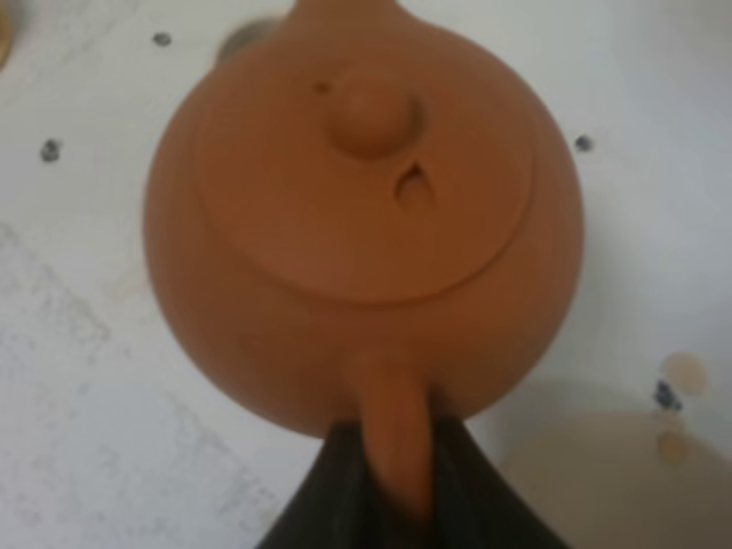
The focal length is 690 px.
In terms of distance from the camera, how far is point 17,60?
0.29 meters

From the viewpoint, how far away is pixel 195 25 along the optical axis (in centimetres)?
29.9

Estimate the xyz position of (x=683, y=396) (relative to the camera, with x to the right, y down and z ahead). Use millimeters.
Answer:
(112, 43, 250)

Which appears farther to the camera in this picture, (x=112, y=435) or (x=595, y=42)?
(x=595, y=42)

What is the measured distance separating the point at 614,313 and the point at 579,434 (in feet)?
0.16

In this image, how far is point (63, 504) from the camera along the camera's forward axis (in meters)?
0.22

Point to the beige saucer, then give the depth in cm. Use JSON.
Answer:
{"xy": [595, 459], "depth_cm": 23.7}

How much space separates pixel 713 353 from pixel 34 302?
0.800 ft

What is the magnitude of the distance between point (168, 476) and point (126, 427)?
0.02 meters

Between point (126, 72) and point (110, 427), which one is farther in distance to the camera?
point (126, 72)

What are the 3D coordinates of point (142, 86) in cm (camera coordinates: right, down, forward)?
(-9.2, -7.7, 28.6)

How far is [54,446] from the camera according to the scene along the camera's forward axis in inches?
9.02

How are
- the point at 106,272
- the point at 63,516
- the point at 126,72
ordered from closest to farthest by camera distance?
1. the point at 63,516
2. the point at 106,272
3. the point at 126,72

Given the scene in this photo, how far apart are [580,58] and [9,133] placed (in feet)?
0.78

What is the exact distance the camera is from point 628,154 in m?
0.29

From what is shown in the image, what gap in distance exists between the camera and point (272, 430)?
0.24 metres

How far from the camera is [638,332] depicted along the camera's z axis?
10.16 inches

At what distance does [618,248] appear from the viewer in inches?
10.67

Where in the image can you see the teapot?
(360,219)
